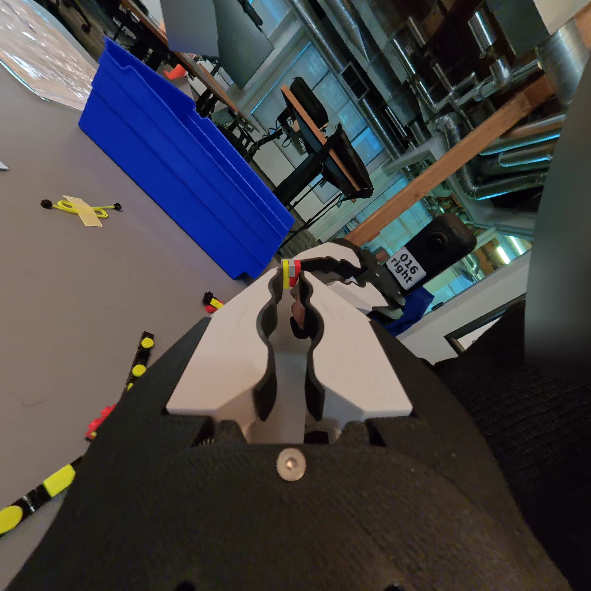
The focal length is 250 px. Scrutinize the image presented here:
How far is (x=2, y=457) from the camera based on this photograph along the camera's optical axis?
108mm

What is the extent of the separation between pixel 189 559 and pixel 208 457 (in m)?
0.015

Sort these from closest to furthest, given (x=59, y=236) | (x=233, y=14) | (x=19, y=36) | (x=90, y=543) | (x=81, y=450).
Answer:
(x=90, y=543), (x=81, y=450), (x=59, y=236), (x=19, y=36), (x=233, y=14)

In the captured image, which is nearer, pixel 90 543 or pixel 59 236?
pixel 90 543

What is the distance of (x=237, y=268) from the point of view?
359mm

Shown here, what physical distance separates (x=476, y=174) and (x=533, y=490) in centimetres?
424.2

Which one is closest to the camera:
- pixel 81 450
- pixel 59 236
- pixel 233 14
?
pixel 81 450

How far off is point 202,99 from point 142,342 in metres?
4.230

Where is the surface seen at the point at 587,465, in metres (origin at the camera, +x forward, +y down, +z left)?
(0.144, 0.099, -0.169)

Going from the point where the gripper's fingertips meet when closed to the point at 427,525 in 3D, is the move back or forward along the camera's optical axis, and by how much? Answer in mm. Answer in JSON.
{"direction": "back", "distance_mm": 110}

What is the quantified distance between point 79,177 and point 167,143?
10.1 centimetres

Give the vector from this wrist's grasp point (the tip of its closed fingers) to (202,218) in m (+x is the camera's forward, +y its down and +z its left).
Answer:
(0.180, -0.089, 0.124)

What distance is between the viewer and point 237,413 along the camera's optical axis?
0.066 m

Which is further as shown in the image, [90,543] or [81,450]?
[81,450]

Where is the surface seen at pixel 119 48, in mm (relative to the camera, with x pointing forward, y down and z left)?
(275, -274, 195)

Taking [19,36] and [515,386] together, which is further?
[19,36]

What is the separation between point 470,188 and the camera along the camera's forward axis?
3.340 metres

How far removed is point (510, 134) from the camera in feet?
7.439

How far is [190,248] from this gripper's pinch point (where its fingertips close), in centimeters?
23.2

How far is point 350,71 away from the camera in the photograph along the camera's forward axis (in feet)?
16.074

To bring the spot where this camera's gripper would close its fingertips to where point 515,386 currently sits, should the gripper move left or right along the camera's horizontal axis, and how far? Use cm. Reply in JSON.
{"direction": "right", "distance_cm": 18.1}

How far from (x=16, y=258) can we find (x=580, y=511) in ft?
1.211

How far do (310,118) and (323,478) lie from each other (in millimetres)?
1737

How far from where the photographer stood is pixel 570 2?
5.183ft

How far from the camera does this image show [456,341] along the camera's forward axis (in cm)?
71.9

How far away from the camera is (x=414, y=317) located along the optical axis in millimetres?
2029

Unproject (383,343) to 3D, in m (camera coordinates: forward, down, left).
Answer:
(0.085, 0.016, -0.030)
